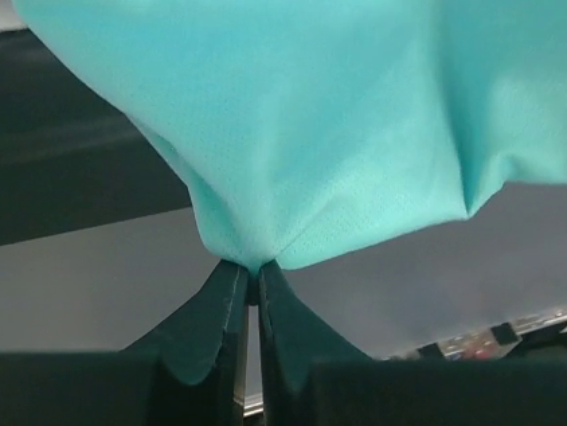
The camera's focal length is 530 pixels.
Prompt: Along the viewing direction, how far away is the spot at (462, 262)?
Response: 0.493m

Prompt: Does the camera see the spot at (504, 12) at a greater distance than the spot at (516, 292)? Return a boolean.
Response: False

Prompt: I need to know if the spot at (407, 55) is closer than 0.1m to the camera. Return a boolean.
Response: False

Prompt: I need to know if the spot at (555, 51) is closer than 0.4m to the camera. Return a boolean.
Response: True

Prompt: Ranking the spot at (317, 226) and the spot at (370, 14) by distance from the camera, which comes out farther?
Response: The spot at (370, 14)

